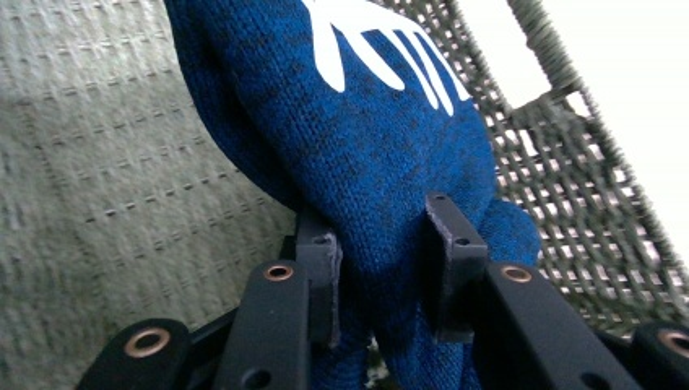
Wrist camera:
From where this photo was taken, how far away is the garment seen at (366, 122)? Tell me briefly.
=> The garment seen at (366, 122) sits 9.2cm from the camera.
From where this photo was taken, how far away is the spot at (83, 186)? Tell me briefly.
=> The spot at (83, 186) sits 19.7cm from the camera.
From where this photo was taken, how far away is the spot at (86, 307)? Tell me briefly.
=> The spot at (86, 307) sits 18.1cm from the camera.
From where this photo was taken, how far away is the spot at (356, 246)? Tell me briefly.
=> The spot at (356, 246) sits 8.6cm from the camera.
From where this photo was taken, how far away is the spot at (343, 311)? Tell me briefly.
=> The spot at (343, 311) sits 9.1cm from the camera.
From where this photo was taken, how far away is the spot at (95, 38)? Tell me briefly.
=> The spot at (95, 38) sits 21.4cm from the camera.
